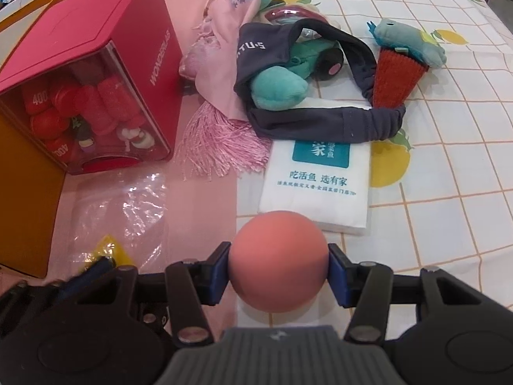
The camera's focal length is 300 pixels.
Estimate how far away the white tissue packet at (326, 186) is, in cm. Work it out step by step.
Real size ~ 7.0 cm
Opposite edges: (264, 183), (368, 188)
Apparent size = sqrt((368 - 264)**2 + (188 - 183)**2) = 104 px
Distance = focal length * real size / apparent size = 300 * 7.0 / 104 = 20.2 cm
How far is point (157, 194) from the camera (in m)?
0.21
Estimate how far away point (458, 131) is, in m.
0.22
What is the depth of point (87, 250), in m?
0.19
